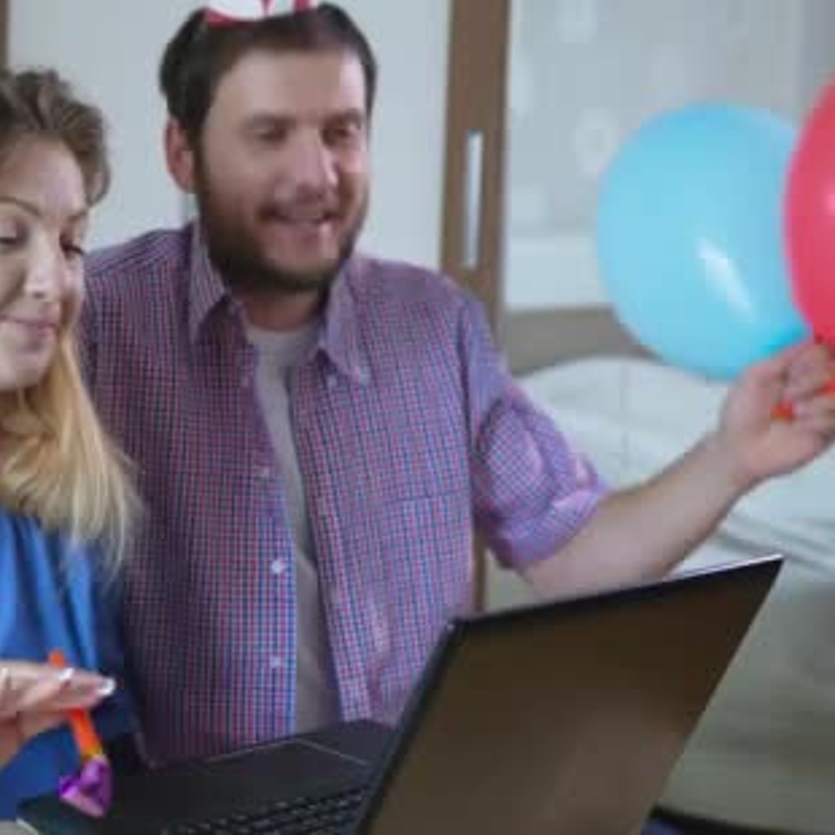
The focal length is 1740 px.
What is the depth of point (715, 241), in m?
1.737
